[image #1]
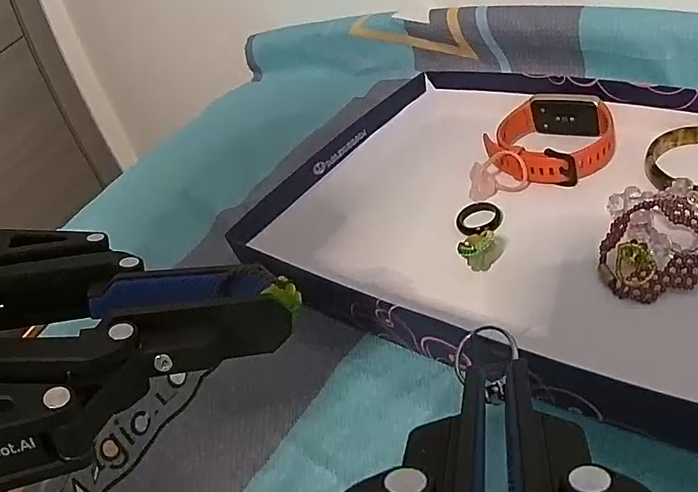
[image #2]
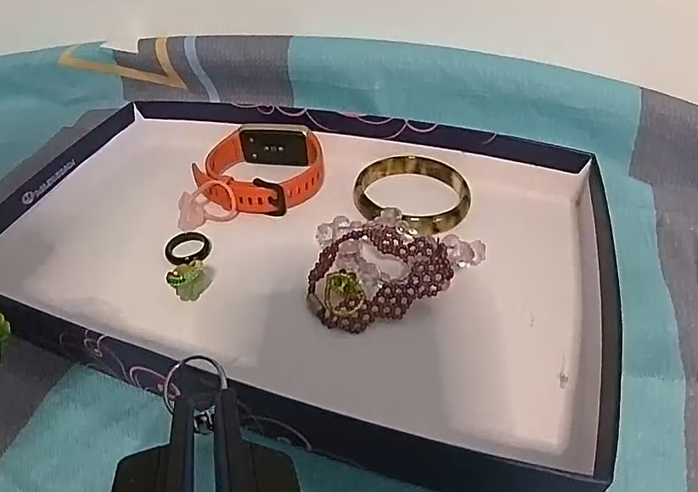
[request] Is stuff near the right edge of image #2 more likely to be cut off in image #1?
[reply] yes
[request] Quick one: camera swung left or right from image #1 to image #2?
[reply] right
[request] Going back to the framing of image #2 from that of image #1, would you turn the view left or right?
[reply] right
